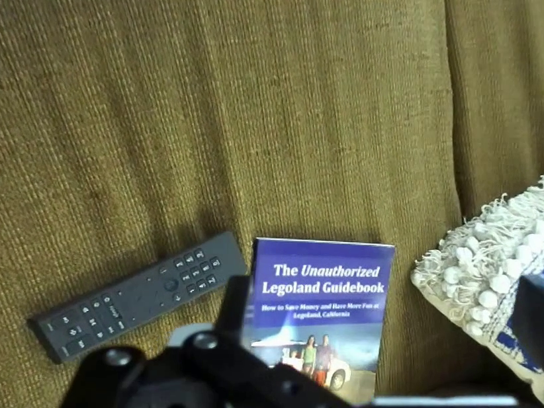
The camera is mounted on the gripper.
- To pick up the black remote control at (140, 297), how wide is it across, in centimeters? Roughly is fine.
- I'd say 4 cm.
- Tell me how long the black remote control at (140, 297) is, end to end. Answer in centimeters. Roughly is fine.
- It comes to about 18 cm.
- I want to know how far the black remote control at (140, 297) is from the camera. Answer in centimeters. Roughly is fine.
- Roughly 41 cm.
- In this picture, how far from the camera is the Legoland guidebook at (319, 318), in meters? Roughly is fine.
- Roughly 0.50 m from the viewpoint.
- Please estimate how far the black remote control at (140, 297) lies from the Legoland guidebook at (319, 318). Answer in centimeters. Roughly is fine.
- About 18 cm.
